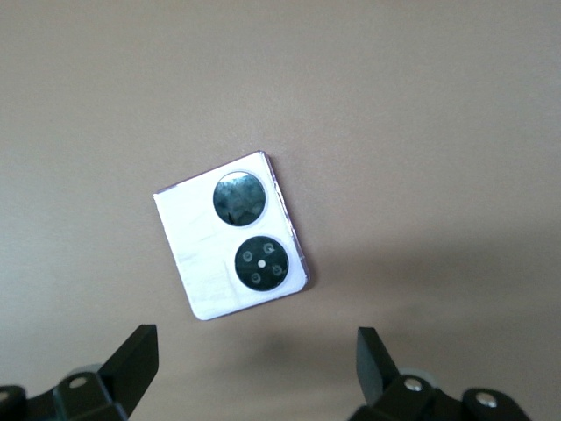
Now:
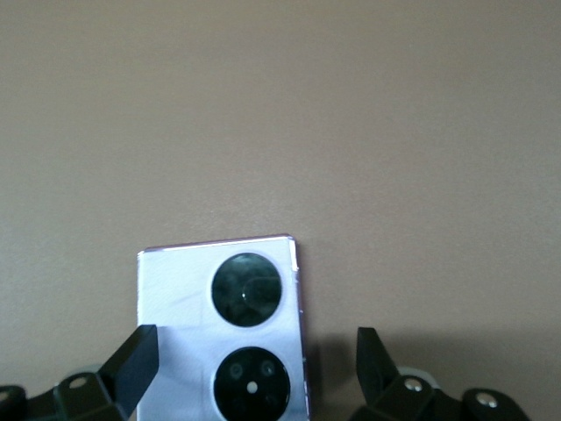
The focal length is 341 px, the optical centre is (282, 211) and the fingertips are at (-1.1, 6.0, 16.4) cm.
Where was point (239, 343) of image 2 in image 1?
[245, 237]
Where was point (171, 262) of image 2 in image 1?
[180, 195]
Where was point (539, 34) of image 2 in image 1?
out of view
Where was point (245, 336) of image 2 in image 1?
[248, 231]
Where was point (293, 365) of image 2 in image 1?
[286, 241]
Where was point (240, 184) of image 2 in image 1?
[224, 121]
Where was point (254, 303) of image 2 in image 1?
[247, 207]
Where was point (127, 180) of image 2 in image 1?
[133, 134]
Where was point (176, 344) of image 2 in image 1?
[201, 251]
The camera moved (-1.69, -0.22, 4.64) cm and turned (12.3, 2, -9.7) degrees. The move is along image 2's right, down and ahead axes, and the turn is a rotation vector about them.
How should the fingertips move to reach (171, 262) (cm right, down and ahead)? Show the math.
Match in image 1: (180, 195)
Lens distortion: small, but there's too little parallax to triangulate reliably
Depth by eye ≈ 16.1 cm
Right of the camera = (x − centre x) × depth / focal length = (171 − 282) × 16.1 / 341 = -5.2 cm
Down from the camera = (y − centre y) × depth / focal length = (262 − 211) × 16.1 / 341 = 2.4 cm
From the fingertips = (right, down, depth) − fingertips = (-5.2, 2.4, 16.1) − (-1.1, 6.0, 16.4) = (-4.1, -3.6, -0.3) cm
Between the fingers? no
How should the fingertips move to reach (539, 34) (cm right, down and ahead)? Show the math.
Match in image 1: out of view, so can't triangulate
Depth by eye ≈ 18.5 cm
Right of the camera ≈ 14.1 cm
Down from the camera ≈ -9.7 cm
From the fingertips = (right, down, depth) − fingertips = (14.1, -9.7, 18.5) − (-1.1, 6.0, 16.4) = (15.2, -15.7, 2.1) cm
Between the fingers? no
